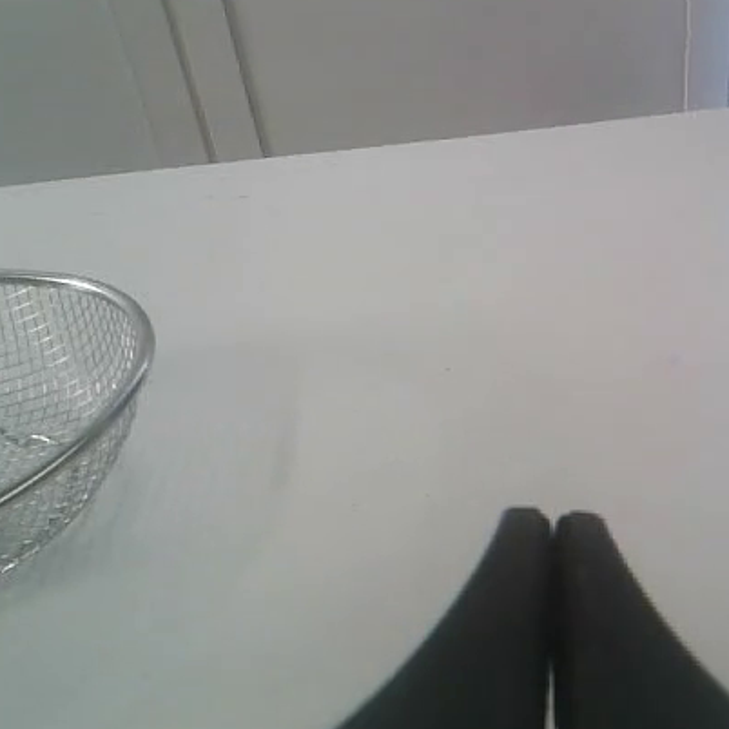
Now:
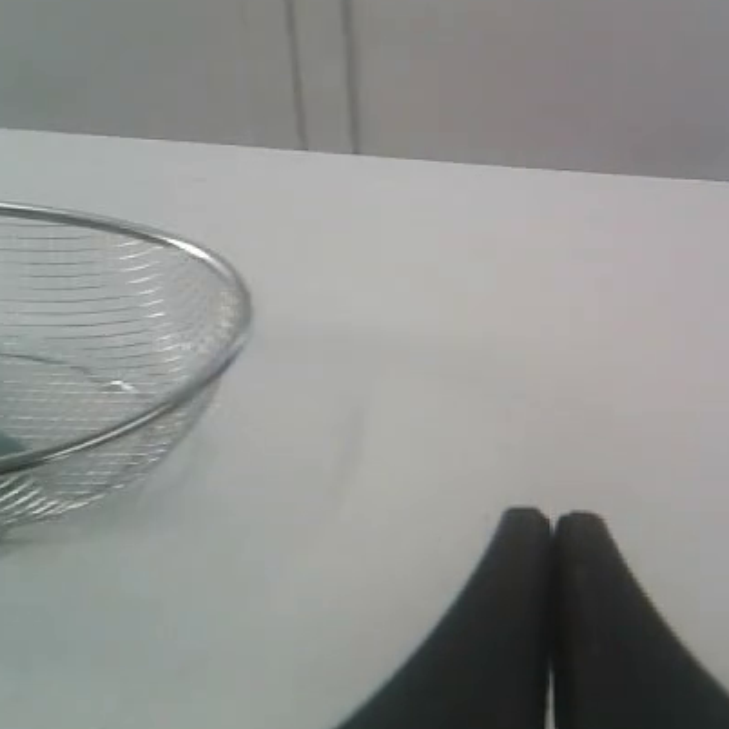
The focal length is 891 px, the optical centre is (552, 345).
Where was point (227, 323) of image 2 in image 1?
[132, 354]
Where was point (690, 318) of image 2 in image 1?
[610, 259]
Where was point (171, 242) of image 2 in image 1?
[62, 282]
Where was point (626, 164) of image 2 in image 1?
[540, 114]
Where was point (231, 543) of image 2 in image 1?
[169, 576]
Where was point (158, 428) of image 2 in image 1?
[78, 473]
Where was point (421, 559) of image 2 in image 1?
[365, 554]
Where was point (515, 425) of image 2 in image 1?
[447, 400]
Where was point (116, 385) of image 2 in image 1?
[34, 439]
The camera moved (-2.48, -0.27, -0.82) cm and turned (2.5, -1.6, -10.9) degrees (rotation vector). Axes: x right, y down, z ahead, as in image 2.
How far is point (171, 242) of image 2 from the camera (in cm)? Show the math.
Match in image 1: (62, 282)
Lens distortion: small
With the camera's turn undone = (62, 282) rotated by (-2.5, 1.6, 10.9) degrees = (112, 234)
Disparity in x = 112 - 171 = -59 px
Pixels from centre = 112 - 552 = -440 px
Depth = (focal length × move right - pixels from centre × move ahead) / disparity = (891 × (-2.48) - (-440) × (-0.82)) / (-59) = (-2209.68 - 360.8) / (-59) = -2570.48 / (-59) = 43.6 cm
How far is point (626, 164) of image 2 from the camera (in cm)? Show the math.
Match in image 1: (540, 114)
Lens distortion: small
With the camera's turn undone = (540, 114) rotated by (-2.5, 1.6, 10.9) degrees = (605, 159)
Disparity in x = 605 - 626 = -21 px
Pixels from centre = 605 - 552 = 53 px
Depth = (focal length × move right - pixels from centre × move ahead) / disparity = (891 × (-2.48) - 53 × (-0.82)) / (-21) = (-2209.68 - (-43.46)) / (-21) = -2166.22 / (-21) = 103.2 cm
